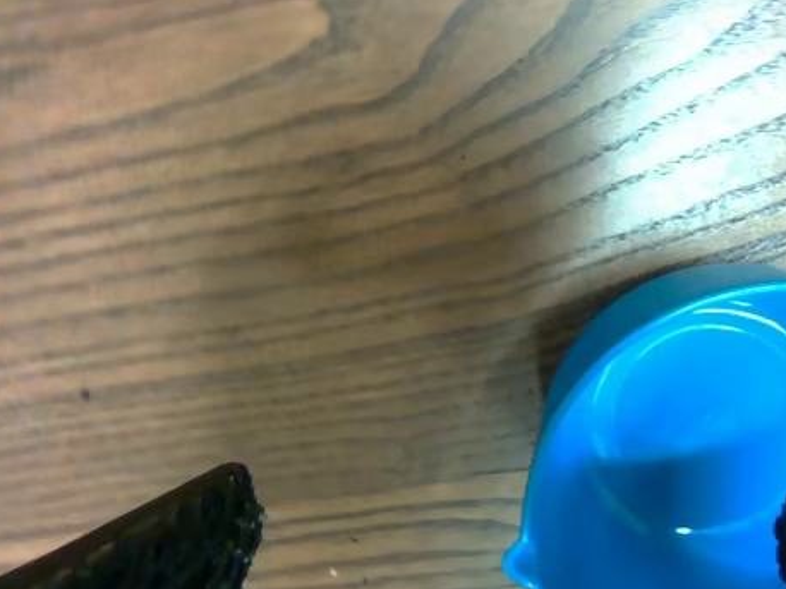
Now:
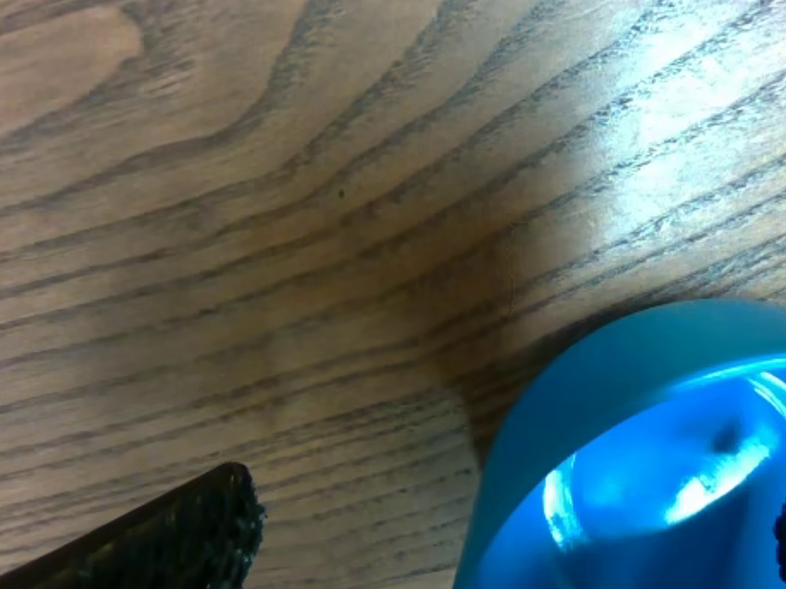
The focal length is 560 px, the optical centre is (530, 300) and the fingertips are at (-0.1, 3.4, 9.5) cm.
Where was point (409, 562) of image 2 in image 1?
[472, 463]
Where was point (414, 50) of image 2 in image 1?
[534, 51]
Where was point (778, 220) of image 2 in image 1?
out of view
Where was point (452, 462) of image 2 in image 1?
[520, 382]
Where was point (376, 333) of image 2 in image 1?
[473, 270]
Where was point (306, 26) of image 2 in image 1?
[454, 25]
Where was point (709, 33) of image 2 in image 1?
[765, 59]
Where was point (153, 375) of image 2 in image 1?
[294, 285]
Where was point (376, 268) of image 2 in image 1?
[482, 218]
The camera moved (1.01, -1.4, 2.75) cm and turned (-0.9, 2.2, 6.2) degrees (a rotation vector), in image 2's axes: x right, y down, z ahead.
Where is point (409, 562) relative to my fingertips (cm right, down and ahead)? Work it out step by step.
In image 1: (472, 463)
Lens distortion: small
Without the rotation = (472, 463) rotated by (0.9, -2.2, -6.2) degrees = (468, 461)
Parallax in y = 461 − 562 = -101 px
Pixels from centre = 461 − 300 = 161 px
Depth = (focal length × move down − pixels from centre × move ahead) / parallax = (560 × (-1.4) − 161 × 2.75) / (-101) = (-784 − 442.75) / (-101) = -1226.75 / (-101) = 12.1 cm
Right of the camera = (x − centre x) × depth / focal length = (409 − 530) × 12.1 / 560 = -2.6 cm
Down from the camera = (y − centre y) × depth / focal length = (562 − 300) × 12.1 / 560 = 5.7 cm
From the fingertips = (right, down, depth) − fingertips = (-2.6, 5.7, 12.1) − (-0.1, 3.4, 9.5) = (-2.5, 2.3, 2.6) cm
Between the fingers? no
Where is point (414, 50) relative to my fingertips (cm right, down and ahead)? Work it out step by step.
In image 1: (534, 51)
Lens distortion: small
Without the rotation = (534, 51) rotated by (0.9, -2.2, -6.2) degrees = (485, 42)
Parallax in x = 485 − 414 = 71 px
Pixels from centre = 485 − 530 = -45 px
Depth = (focal length × move right − pixels from centre × move ahead) / parallax = (560 × 1.01 − (-45) × 2.75) / 71 = (565.6 − (-123.75)) / 71 = 689.35 / 71 = 9.7 cm
Right of the camera = (x − centre x) × depth / focal length = (414 − 530) × 9.7 / 560 = -2.0 cm
Down from the camera = (y − centre y) × depth / focal length = (50 − 300) × 9.7 / 560 = -4.3 cm
From the fingertips = (right, down, depth) − fingertips = (-2.0, -4.3, 9.7) − (-0.1, 3.4, 9.5) = (-1.9, -7.7, 0.2) cm
Between the fingers? no
